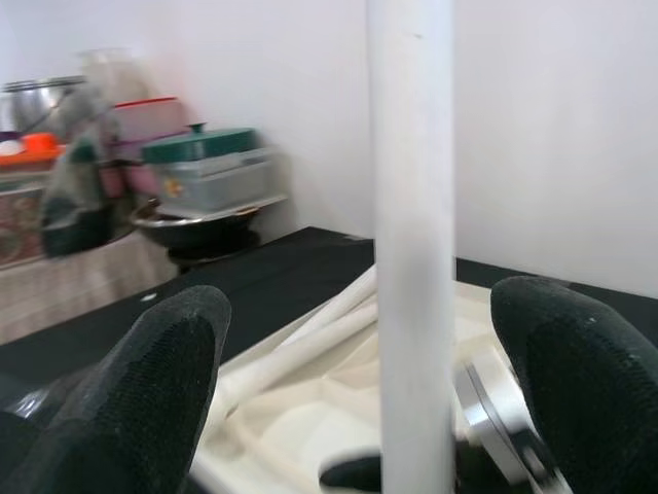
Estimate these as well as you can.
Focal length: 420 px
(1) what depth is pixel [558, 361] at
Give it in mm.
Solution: Close to 75mm.
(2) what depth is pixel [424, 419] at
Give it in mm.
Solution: Close to 124mm.
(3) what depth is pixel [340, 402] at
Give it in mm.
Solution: Close to 476mm.
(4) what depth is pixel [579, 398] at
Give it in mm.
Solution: Close to 71mm.
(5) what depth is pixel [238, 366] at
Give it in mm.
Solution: Close to 500mm.
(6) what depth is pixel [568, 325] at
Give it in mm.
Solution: Close to 73mm.
